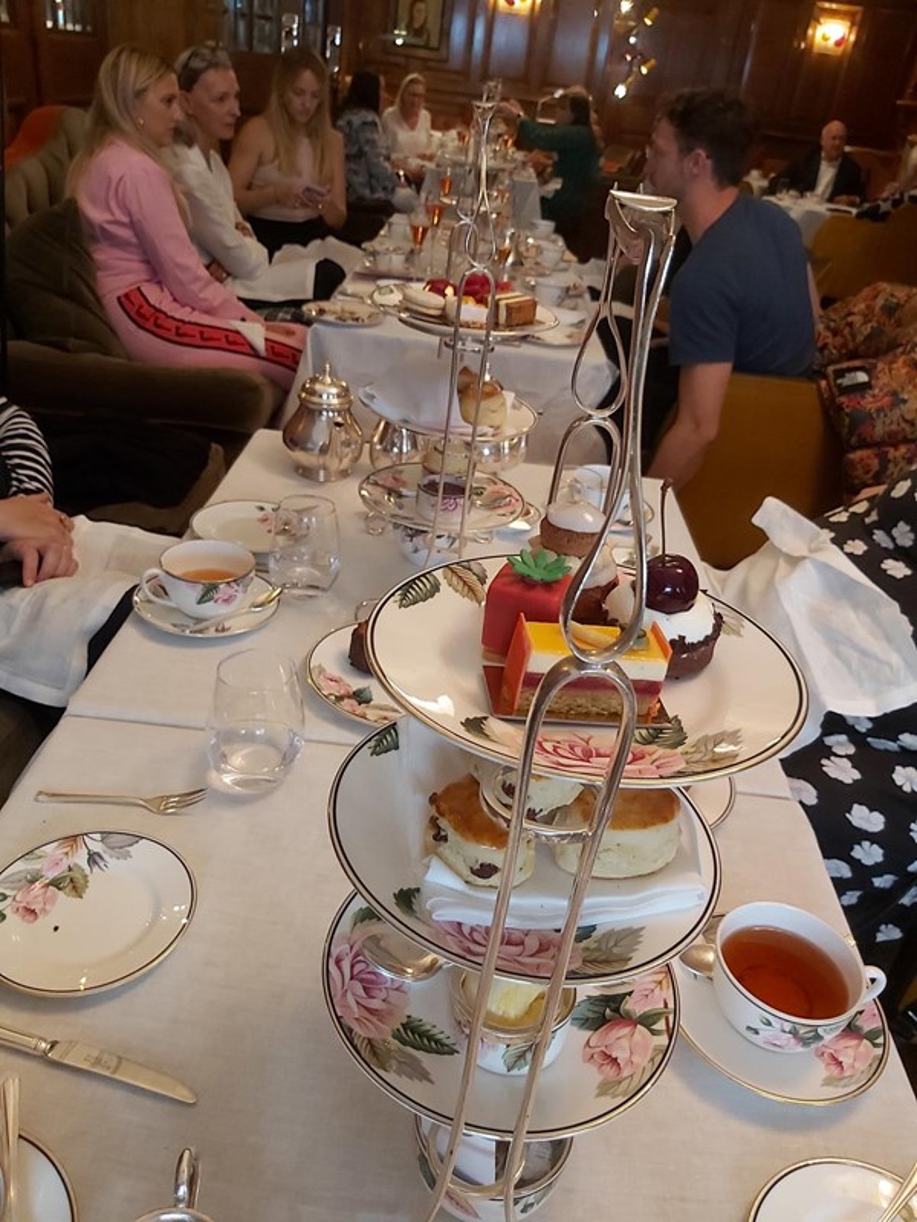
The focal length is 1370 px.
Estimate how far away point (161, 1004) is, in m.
0.910
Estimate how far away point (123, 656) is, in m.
1.248
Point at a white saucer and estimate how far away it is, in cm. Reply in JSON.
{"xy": [783, 1066], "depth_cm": 91.0}
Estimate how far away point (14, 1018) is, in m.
0.892
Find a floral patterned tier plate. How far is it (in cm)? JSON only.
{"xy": [657, 755], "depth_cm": 73.8}
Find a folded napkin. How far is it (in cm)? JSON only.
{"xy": [558, 885], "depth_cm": 78.0}
